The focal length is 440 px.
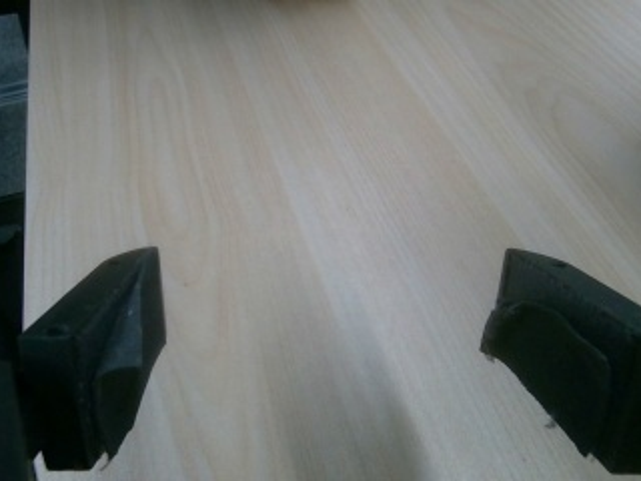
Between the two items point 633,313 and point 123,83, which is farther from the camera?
point 123,83

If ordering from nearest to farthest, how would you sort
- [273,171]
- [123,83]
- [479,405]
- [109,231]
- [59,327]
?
[59,327], [479,405], [109,231], [273,171], [123,83]

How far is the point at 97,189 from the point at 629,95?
0.261 metres

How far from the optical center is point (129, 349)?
74mm

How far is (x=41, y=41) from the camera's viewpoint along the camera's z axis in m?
0.237

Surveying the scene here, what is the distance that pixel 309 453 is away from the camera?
13.3 centimetres

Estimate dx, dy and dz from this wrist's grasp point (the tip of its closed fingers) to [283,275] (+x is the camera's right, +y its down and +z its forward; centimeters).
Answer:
(-1.5, 0.7, 5.2)

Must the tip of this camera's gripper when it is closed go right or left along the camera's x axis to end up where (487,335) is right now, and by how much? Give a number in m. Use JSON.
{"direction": "right", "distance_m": 0.037}

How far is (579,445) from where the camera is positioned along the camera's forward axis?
0.076 m

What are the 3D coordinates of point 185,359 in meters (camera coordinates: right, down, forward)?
(-0.046, 0.041, 0.146)

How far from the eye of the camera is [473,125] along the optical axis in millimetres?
213

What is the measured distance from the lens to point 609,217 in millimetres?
186

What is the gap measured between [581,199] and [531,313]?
0.424 ft

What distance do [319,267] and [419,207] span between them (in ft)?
0.167

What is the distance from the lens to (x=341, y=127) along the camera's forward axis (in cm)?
20.9

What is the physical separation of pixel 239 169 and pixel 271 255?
0.155 feet

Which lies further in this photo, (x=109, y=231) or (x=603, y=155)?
(x=603, y=155)

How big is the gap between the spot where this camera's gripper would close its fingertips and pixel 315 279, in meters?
0.053

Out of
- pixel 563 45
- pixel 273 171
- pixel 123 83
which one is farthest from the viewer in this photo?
pixel 563 45

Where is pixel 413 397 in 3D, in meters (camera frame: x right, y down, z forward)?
(0.030, 0.051, 0.143)

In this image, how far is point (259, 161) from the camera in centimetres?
19.5

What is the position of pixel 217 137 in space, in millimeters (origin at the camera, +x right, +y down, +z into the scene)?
(-49, -49, 203)

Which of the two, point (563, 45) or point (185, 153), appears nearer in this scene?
point (185, 153)

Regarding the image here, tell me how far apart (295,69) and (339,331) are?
14.7 cm

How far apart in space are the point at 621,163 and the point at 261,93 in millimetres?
170

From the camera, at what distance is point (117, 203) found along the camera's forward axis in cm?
18.0

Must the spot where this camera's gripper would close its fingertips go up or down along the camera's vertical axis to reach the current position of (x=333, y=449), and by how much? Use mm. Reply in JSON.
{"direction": "down", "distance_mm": 58}
